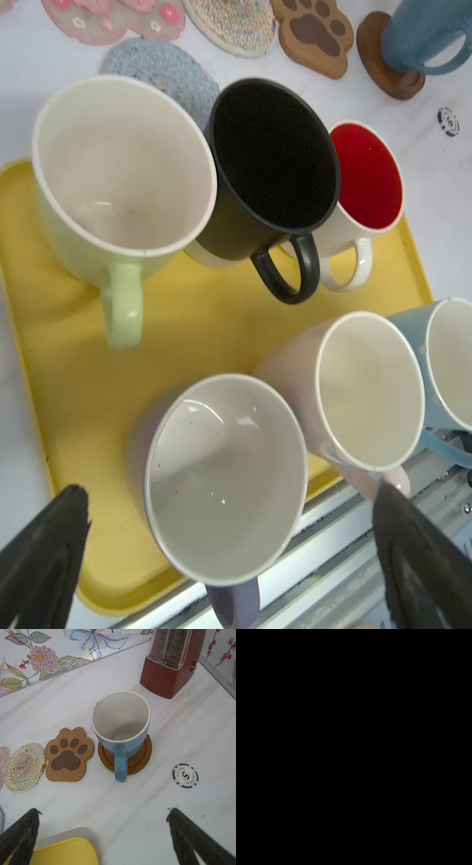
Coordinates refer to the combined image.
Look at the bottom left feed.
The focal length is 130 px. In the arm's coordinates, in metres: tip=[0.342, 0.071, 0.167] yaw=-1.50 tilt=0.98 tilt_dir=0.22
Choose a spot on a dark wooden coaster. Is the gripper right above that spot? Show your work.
Dark wooden coaster: at (138, 762)
Where the gripper would land: (119, 816)
Error right in the picture ≈ 0.041 m
Error up in the picture ≈ 0.085 m
Picture right, in the arm's axes = (cos(yaw), sin(yaw)) = (cos(-1.50), sin(-1.50)) = (0.071, -0.997)
Picture up, in the arm's axes = (-sin(yaw), cos(yaw)) = (0.997, 0.071)
Move = error right * picture right + error up * picture up = 0.041 * (0.071, -0.997) + 0.085 * (0.997, 0.071) = (0.088, -0.035) m
Target = tip + move = (0.342, 0.071) + (0.088, -0.035) = (0.430, 0.036) m
Length of the move = sqrt(0.088^2 + (-0.035)^2) = 0.095 m
Lined up (within 0.02 m)? 0.095 >= 0.02, so no
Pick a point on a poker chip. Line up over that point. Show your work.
Poker chip: at (185, 775)
Where the gripper would land: (119, 816)
Error right in the picture ≈ 0.119 m
Error up in the picture ≈ 0.058 m
Picture right, in the arm's axes = (cos(yaw), sin(yaw)) = (cos(-1.50), sin(-1.50)) = (0.071, -0.997)
Picture up, in the arm's axes = (-sin(yaw), cos(yaw)) = (0.997, 0.071)
Move = error right * picture right + error up * picture up = 0.119 * (0.071, -0.997) + 0.058 * (0.997, 0.071) = (0.066, -0.115) m
Target = tip + move = (0.342, 0.071) + (0.066, -0.115) = (0.408, -0.044) m
Length of the move = sqrt(0.066^2 + (-0.115)^2) = 0.133 m
Already lined up (within 0.02 m)? 0.133 >= 0.02, so no
